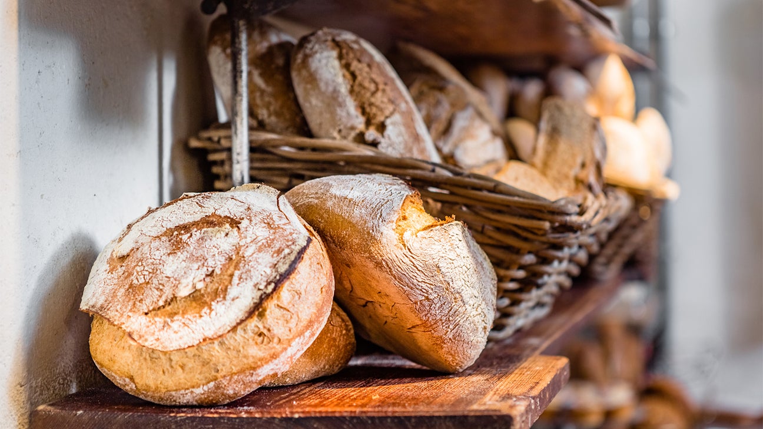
- closest to cam between the loaf of bread at (208, 297) and the wicker basket at (475, 201)?
- The loaf of bread.
- Looking at the loaf of bread at (208, 297), how wide is it? Report lengths in mm. No need to be exact.
- 225 mm.
